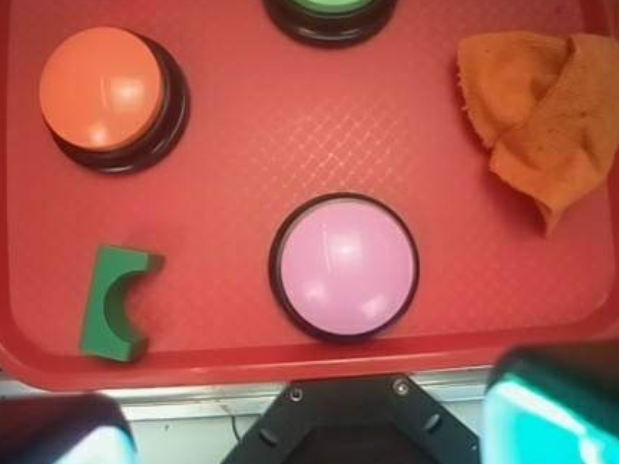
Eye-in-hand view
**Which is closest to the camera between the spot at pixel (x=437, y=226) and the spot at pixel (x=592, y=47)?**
spot at pixel (x=592, y=47)

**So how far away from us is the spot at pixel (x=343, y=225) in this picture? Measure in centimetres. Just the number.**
26

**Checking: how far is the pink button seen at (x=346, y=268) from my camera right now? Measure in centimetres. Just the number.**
25

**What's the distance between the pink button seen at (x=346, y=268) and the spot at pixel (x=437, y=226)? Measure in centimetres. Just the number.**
7

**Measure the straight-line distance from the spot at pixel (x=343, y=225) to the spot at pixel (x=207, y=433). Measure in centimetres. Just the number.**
15

